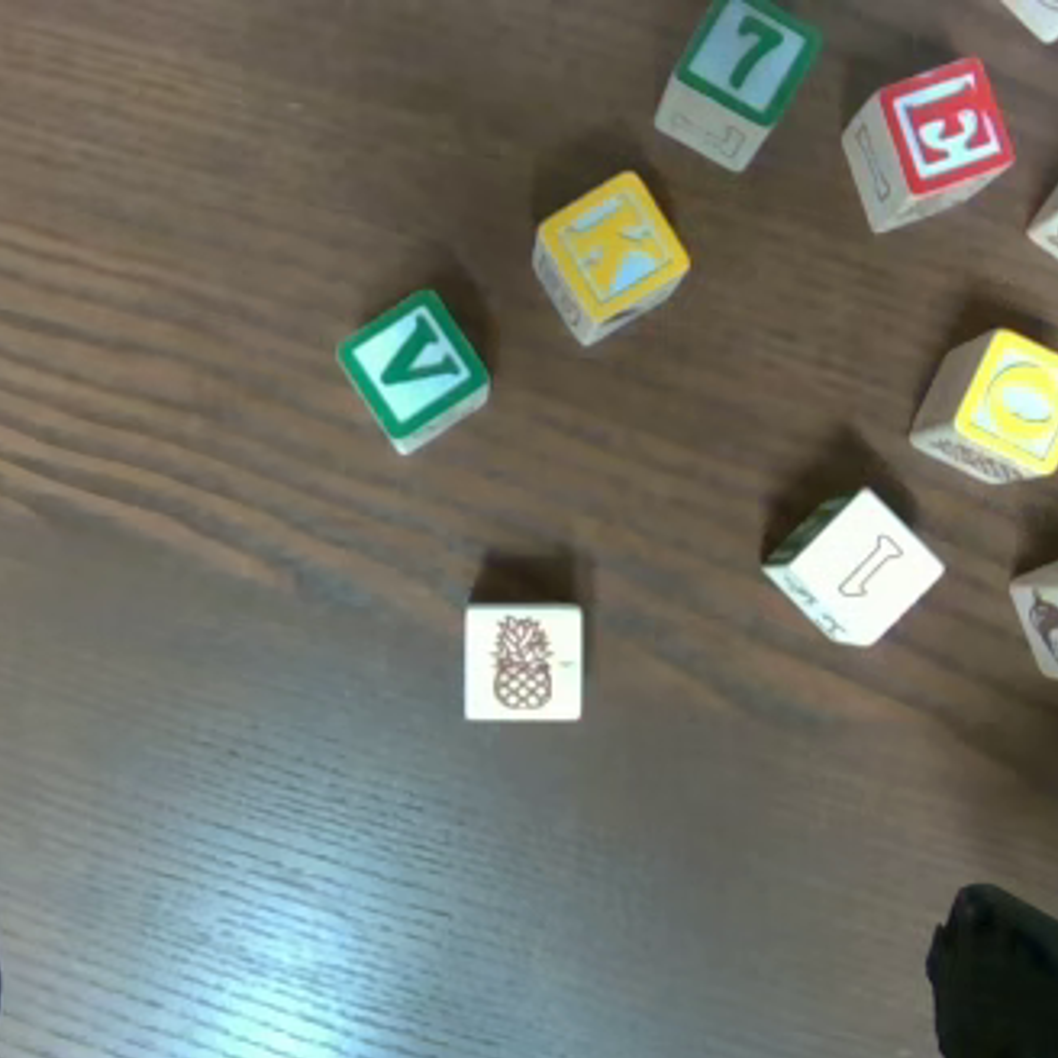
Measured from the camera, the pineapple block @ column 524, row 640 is 27.2 cm away.
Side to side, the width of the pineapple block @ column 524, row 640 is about 3.0 cm.
